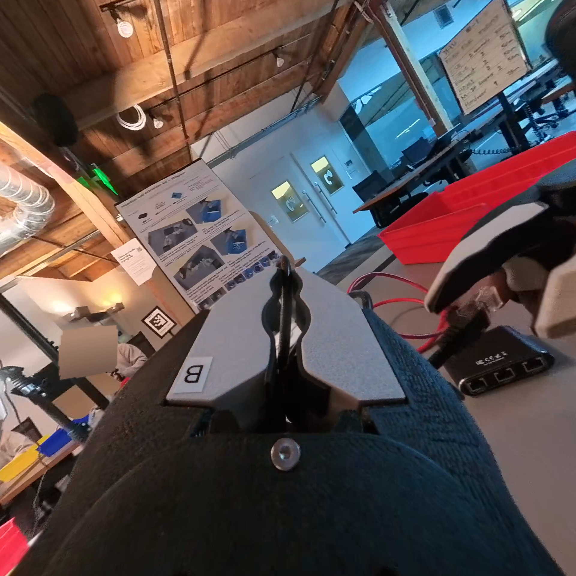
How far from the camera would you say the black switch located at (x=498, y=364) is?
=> 0.22 m.
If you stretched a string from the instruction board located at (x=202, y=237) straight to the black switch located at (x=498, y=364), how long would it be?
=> 0.65 m.
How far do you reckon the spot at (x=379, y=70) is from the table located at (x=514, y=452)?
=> 6.81 m.
